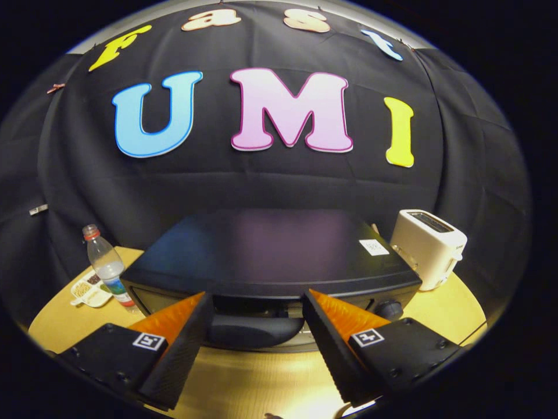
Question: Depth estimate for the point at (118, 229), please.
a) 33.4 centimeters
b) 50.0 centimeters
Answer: b)

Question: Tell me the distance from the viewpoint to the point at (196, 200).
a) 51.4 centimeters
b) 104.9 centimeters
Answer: a)

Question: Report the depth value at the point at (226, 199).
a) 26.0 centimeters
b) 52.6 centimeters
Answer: b)

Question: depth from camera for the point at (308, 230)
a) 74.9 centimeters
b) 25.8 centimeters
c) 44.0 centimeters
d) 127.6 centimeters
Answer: b)

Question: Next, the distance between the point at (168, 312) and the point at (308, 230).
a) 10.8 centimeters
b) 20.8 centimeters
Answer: b)

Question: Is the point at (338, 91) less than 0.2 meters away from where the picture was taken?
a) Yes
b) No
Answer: b)

